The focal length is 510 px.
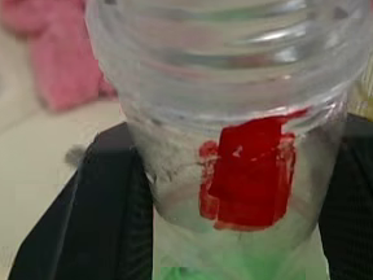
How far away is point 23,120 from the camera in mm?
388

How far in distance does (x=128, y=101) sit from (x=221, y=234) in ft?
0.083

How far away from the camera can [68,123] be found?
382 millimetres

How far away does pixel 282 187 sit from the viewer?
0.072m

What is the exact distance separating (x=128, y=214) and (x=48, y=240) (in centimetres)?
1.1

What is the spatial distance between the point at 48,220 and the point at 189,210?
21mm

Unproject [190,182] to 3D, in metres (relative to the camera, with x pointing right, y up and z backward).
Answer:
(0.001, -0.006, -0.073)

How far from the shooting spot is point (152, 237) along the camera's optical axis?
0.275 ft

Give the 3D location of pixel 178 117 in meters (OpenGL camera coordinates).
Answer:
(-0.001, 0.003, -0.066)

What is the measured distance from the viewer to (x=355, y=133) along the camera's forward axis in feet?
0.256

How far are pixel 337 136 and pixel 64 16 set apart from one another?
39.5cm

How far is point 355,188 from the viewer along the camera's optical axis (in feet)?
0.238

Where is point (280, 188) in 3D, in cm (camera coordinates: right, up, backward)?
(1.3, -0.6, -7.1)

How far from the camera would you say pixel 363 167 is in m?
0.072

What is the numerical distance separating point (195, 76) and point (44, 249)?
2.8 centimetres

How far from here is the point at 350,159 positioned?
0.243 feet

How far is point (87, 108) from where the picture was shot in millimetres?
391
